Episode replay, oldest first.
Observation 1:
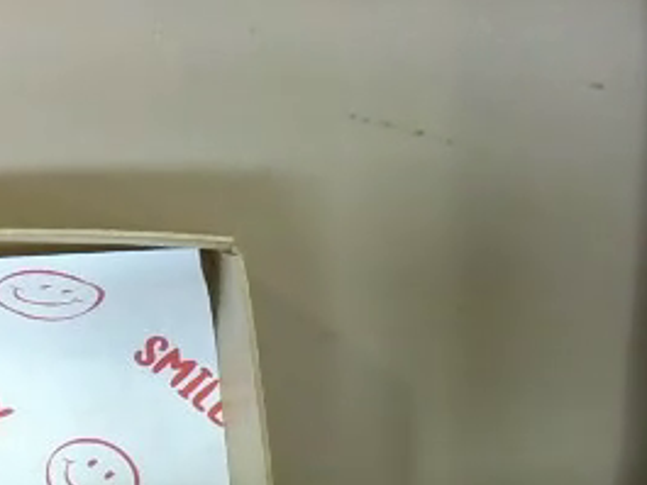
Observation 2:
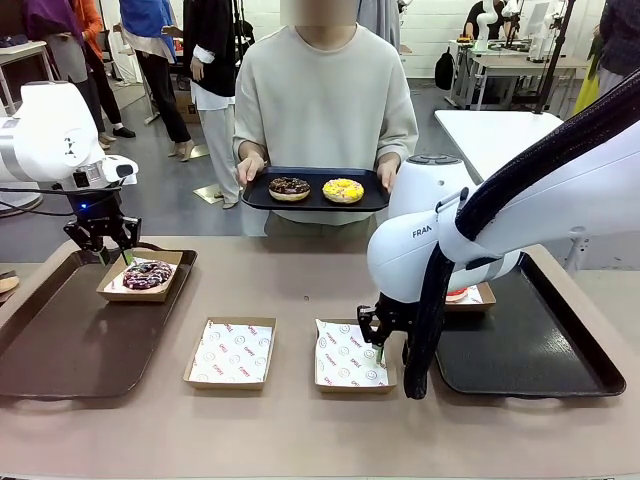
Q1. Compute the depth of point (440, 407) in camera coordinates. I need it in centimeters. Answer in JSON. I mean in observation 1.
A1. {"result_cm": 15.0}

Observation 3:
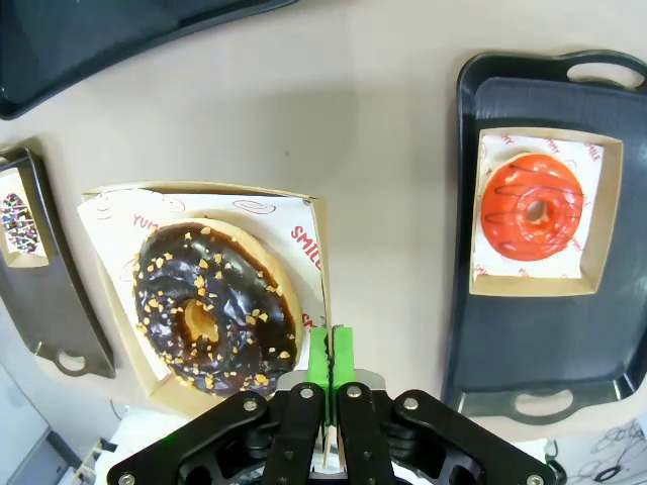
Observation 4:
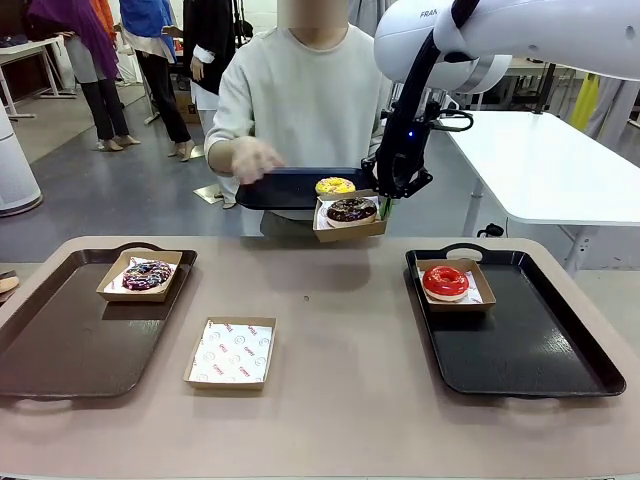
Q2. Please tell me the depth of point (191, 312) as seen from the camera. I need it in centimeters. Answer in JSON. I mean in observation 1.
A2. {"result_cm": 13.8}

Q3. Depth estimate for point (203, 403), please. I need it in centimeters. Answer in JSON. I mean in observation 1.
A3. {"result_cm": 14.5}

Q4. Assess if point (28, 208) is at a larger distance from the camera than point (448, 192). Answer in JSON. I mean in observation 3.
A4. {"result": true}

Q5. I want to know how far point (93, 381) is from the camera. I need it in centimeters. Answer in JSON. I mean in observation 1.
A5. {"result_cm": 14.2}

